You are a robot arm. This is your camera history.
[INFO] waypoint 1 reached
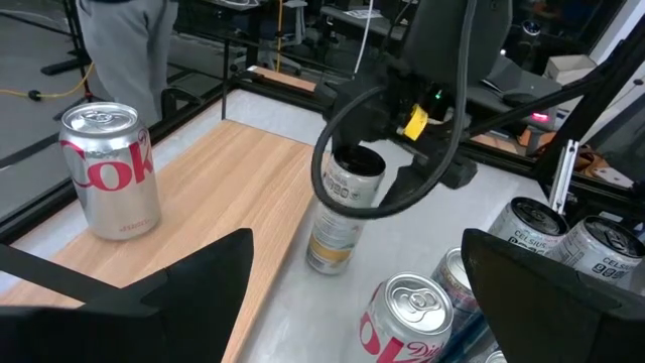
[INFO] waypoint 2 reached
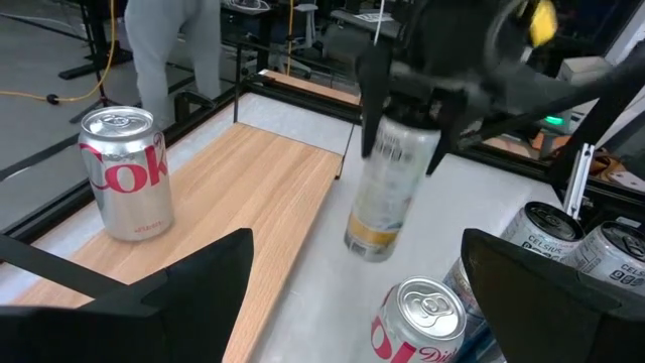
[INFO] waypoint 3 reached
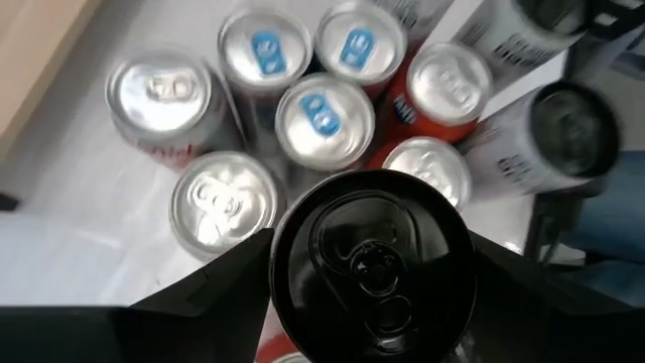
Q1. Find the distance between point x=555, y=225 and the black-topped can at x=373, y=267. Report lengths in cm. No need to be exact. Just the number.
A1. 32

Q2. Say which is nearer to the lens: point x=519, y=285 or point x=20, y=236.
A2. point x=519, y=285

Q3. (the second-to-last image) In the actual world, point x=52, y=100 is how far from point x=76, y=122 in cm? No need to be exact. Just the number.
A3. 31

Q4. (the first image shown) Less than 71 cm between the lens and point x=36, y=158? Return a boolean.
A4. False

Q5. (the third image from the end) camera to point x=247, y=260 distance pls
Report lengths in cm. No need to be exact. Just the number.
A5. 10

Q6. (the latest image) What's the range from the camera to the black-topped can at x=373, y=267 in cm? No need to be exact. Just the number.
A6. 8

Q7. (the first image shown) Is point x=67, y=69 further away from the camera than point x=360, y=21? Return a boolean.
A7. True

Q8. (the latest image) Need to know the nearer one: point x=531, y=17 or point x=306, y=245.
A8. point x=306, y=245

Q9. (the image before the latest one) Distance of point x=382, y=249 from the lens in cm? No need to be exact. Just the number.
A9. 34

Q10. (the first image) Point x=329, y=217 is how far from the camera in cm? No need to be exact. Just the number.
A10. 35

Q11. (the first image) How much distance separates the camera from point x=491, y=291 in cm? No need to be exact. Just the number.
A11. 9

